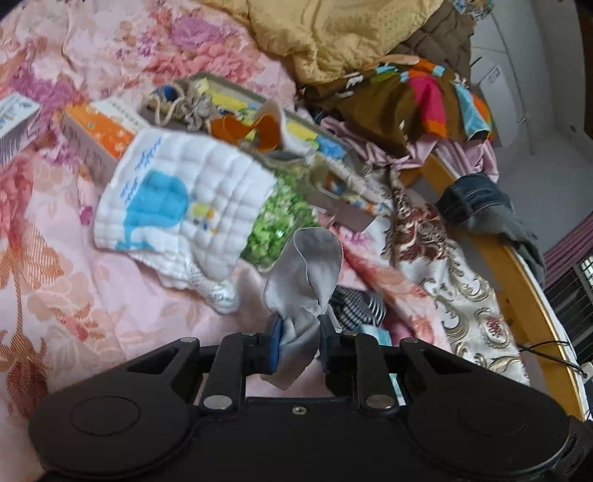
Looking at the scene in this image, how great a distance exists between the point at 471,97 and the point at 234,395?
0.832 m

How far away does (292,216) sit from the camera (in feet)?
0.910

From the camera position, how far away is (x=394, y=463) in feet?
0.132

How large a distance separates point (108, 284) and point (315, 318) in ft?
0.458

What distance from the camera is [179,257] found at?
0.608 ft

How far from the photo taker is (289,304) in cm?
16.2

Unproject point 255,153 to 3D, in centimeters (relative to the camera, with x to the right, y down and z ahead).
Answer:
(-4.9, -11.2, 28.6)

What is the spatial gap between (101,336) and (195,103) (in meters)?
0.258

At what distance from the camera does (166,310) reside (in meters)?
0.181

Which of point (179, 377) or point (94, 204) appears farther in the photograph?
point (94, 204)

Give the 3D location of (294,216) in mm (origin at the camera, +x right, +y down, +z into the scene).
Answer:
(-5, -40, 278)

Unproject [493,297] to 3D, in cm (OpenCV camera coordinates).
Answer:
(32.5, 7.0, 38.0)

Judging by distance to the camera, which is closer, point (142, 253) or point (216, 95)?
point (142, 253)

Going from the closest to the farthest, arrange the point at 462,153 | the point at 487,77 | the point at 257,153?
the point at 257,153, the point at 462,153, the point at 487,77

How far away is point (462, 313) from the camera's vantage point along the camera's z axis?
35.7 centimetres

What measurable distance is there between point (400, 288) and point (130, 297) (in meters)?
0.293

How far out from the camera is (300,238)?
169 mm

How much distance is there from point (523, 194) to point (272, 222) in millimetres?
2954

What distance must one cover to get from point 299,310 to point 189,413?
10.3cm

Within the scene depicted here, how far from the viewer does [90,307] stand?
0.125m

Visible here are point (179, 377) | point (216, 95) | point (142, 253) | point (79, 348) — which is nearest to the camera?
point (179, 377)

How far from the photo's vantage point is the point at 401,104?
520 millimetres

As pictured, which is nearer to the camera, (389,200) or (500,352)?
(500,352)
